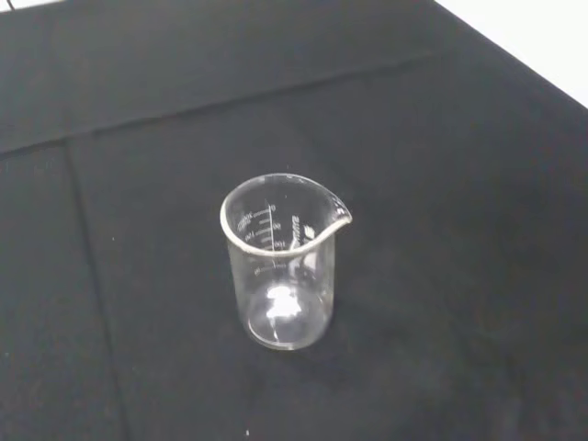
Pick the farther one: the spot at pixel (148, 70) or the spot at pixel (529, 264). the spot at pixel (148, 70)
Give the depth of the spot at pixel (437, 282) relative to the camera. 42 cm
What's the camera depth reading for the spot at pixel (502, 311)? 40 cm
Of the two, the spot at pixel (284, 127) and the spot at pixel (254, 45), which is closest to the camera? the spot at pixel (284, 127)
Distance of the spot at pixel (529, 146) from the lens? 53 cm
